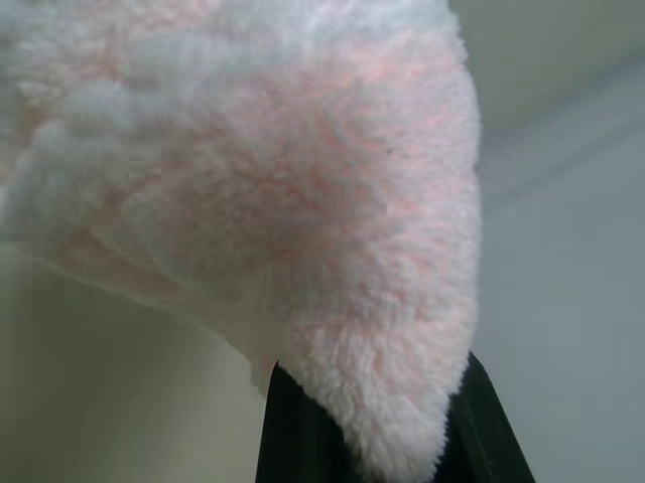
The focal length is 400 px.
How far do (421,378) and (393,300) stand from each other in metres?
0.01

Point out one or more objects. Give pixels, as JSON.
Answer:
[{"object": "pink terry cloth", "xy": [303, 201]}]

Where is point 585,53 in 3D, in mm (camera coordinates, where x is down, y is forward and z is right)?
(-386, 791, 531)

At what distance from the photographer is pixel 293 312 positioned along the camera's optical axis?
0.200ft

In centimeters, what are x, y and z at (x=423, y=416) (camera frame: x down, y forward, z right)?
(2.5, 5.7, 1.5)

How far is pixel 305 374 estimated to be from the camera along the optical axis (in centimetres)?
5.9

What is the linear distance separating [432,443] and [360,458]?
11mm

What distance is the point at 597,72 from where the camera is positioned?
0.82 meters

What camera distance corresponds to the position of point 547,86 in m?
0.81

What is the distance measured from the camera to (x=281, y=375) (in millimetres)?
60

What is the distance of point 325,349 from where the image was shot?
0.06 meters

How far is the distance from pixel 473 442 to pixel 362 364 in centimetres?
1.8

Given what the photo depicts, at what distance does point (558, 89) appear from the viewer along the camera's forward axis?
822 millimetres

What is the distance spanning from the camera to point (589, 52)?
794 millimetres
